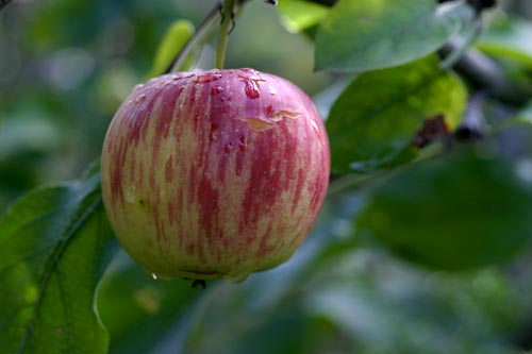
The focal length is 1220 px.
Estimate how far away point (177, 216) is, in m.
0.369
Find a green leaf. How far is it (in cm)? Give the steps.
Location: (391, 114)
Edge pixels: (331, 151), (453, 76)
Size in the image = √((453 - 331)² + (151 - 76)²) = 143 px
True size ≈ 5.4 cm
Distance = focal length · true size / size in the image = 1220 · 5.4 / 143 = 46.1 cm
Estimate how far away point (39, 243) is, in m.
0.431
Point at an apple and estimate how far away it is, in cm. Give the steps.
Location: (214, 173)
Edge pixels: (105, 205), (327, 137)
Size in the image = √((327 - 105)² + (205 - 137)²) = 232 px
True size ≈ 7.1 cm
Distance = focal length · true size / size in the image = 1220 · 7.1 / 232 = 37.3 cm
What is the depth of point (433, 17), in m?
0.424
